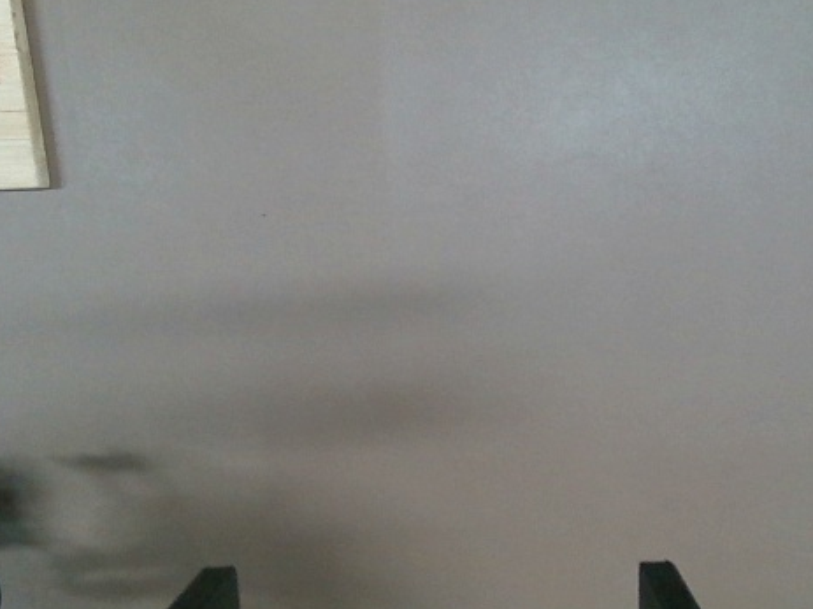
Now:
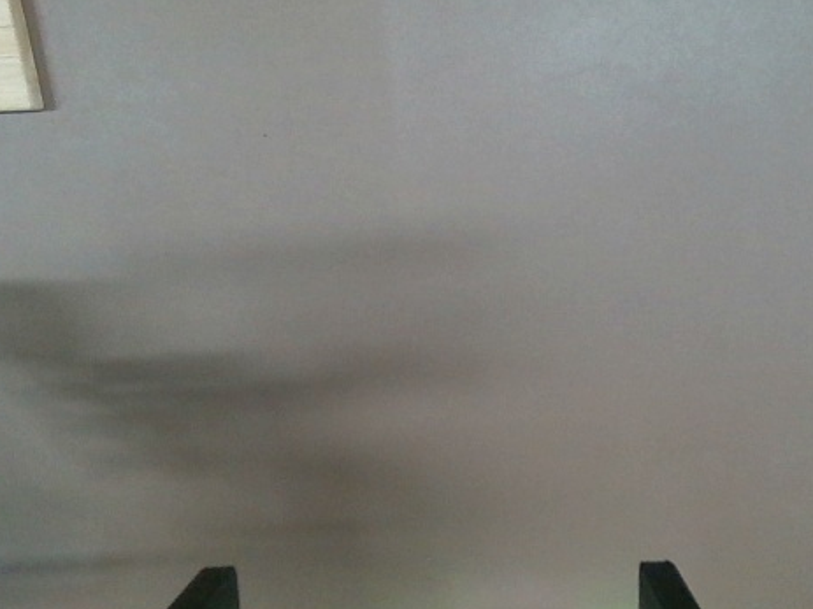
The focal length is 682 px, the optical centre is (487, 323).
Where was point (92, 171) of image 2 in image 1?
[93, 246]
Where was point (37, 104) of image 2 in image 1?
[44, 183]
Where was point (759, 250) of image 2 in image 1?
[742, 329]
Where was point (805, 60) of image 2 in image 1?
[781, 152]
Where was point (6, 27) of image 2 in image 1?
[19, 111]
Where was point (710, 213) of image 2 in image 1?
[694, 294]
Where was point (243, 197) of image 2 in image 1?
[240, 274]
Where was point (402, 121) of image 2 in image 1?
[398, 204]
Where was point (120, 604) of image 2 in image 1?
out of view
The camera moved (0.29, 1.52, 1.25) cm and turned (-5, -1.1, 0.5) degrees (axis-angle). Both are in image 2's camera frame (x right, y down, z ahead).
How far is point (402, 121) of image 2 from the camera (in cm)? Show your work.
In image 1: (398, 204)
Lens distortion: small
Without the rotation = (398, 204) rotated by (5, 1.1, -0.5) degrees = (408, 143)
Shift in y = 143 − 121 = 22 px
Pixels from centre = 143 − 323 = -180 px
Depth = (focal length × move down − pixels from centre × move ahead) ÷ shift = (682 × 1.52 − (-180) × 1.25) ÷ 22 = (1036.64 − (-225)) ÷ 22 = 1261.64 ÷ 22 = 57.3 cm
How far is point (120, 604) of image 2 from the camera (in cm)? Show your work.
In image 1: out of view, so can't triangulate
Estimated depth ≈ 71.6 cm
